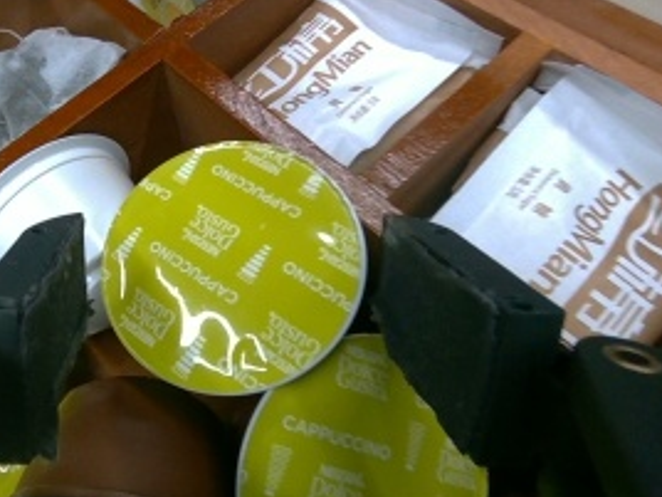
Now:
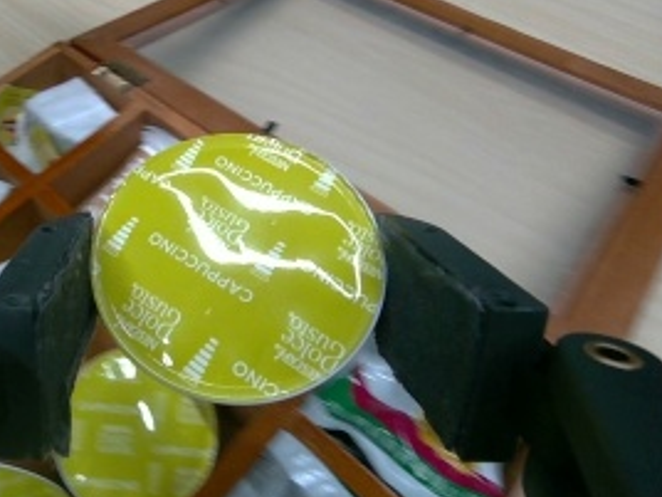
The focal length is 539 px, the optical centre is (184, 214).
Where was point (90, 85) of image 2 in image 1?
out of view
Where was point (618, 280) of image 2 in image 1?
out of view
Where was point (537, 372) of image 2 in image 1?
on the gripper
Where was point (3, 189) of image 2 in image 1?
[113, 53]
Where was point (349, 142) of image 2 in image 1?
hidden
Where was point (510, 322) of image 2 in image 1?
on the gripper
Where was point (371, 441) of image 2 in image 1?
out of view
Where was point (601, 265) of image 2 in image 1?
out of view
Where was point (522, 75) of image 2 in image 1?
out of view
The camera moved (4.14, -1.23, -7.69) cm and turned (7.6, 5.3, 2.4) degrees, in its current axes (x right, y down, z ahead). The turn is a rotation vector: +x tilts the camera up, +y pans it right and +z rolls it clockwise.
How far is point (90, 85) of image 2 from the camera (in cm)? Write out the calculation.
In image 1: out of view, so can't triangulate
Depth by eye ≈ 25.7 cm
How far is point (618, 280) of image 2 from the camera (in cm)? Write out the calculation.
In image 1: out of view, so can't triangulate
Depth by eye ≈ 18.5 cm
